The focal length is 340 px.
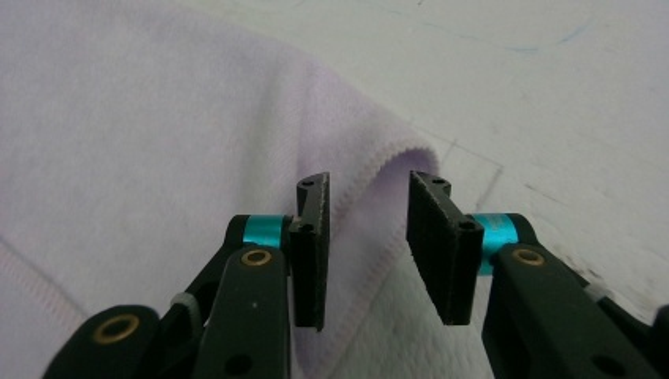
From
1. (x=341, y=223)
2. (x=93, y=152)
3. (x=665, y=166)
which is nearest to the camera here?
(x=341, y=223)

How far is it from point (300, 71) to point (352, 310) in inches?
3.84

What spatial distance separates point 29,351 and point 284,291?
110 millimetres

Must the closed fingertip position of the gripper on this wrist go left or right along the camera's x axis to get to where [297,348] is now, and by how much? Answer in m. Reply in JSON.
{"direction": "left", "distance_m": 0.018}

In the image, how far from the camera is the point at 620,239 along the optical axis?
0.11m

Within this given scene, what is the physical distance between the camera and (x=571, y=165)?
0.13m

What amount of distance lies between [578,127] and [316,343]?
129 mm

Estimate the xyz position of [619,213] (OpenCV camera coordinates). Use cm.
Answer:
(9.9, 0.9, 11.8)

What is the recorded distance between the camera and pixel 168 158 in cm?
14.2

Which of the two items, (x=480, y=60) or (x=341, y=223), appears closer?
(x=341, y=223)

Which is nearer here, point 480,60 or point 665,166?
point 665,166

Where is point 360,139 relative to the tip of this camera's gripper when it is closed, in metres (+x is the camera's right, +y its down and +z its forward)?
(0.000, -0.023, 0.001)

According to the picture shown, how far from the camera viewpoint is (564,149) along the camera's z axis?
0.13 metres

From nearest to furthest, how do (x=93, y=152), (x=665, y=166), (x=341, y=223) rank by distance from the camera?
1. (x=341, y=223)
2. (x=665, y=166)
3. (x=93, y=152)

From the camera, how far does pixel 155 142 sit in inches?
5.81

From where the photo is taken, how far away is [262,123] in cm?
13.6

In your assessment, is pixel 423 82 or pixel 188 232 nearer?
pixel 188 232

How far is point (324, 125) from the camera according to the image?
12.5 centimetres

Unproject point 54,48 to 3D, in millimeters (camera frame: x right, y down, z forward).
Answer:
(-148, -75, 181)

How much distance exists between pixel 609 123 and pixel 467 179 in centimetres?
6.3

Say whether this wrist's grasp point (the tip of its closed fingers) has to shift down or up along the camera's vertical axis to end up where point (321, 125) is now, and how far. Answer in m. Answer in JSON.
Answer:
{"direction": "up", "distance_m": 0.030}

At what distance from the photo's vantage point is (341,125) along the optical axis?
4.77 inches

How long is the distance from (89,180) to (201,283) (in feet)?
0.35

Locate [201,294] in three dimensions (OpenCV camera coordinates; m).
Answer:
(-0.026, 0.021, 0.068)

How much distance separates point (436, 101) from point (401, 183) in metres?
0.05

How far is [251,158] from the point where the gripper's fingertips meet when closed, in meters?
0.04

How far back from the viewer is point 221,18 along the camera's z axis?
0.17m
